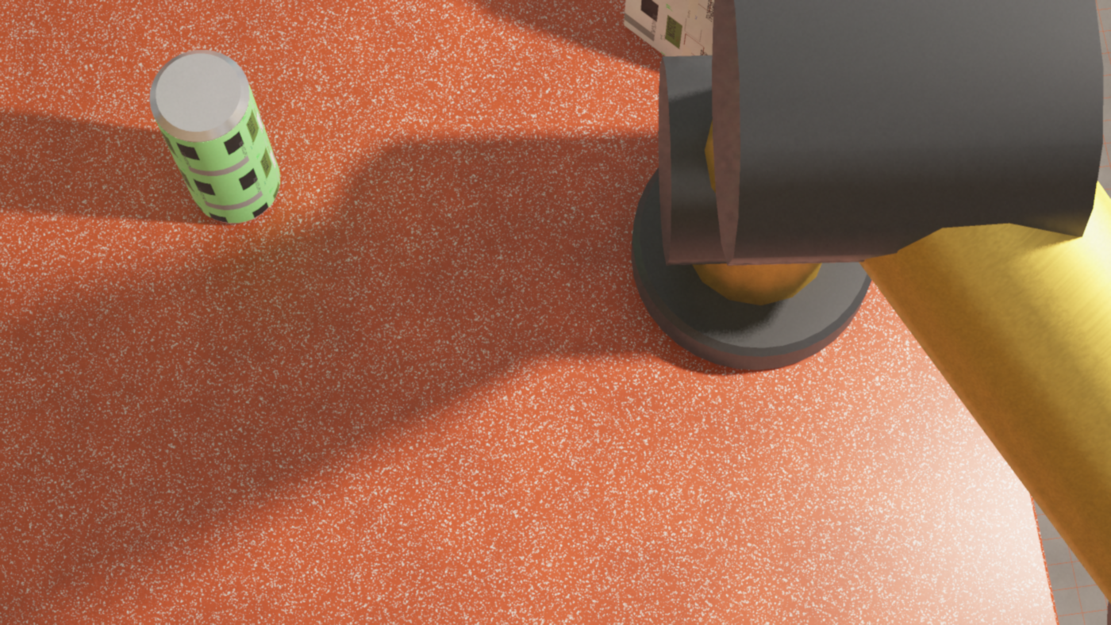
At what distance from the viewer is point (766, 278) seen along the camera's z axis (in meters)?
1.117

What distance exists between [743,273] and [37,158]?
1.409ft

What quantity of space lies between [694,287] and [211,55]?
0.970 ft

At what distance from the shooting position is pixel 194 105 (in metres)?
1.092

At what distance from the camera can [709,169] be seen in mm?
999

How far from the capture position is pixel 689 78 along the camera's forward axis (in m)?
1.025

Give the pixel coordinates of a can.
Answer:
(216, 135)

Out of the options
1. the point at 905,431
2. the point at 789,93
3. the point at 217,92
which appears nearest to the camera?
the point at 789,93

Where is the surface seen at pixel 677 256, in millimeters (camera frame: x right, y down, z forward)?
(61, -28, 1041)

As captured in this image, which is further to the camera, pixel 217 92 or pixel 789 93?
pixel 217 92

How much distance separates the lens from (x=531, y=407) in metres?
1.180

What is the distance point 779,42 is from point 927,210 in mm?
73

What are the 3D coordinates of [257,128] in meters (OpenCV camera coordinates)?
(-0.163, -0.101, 1.129)

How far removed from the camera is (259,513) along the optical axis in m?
1.162

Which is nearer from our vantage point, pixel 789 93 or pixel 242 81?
pixel 789 93

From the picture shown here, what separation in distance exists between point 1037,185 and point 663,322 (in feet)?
1.703

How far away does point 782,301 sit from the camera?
45.75 inches

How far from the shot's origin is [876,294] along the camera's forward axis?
3.937ft
